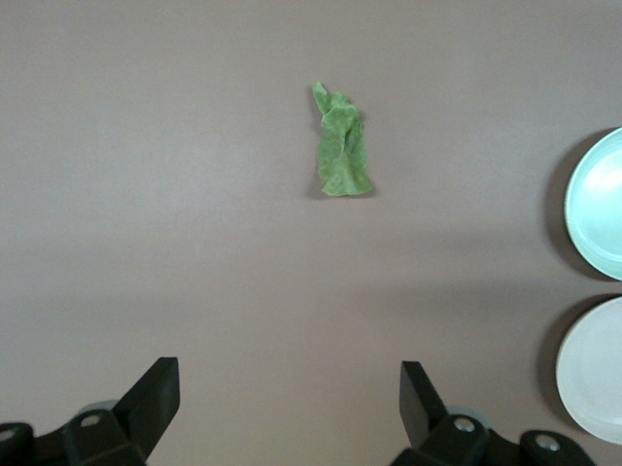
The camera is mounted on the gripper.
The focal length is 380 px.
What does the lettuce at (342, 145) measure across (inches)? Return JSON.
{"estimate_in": 2}
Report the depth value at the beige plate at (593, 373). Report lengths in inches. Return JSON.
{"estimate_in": 19}
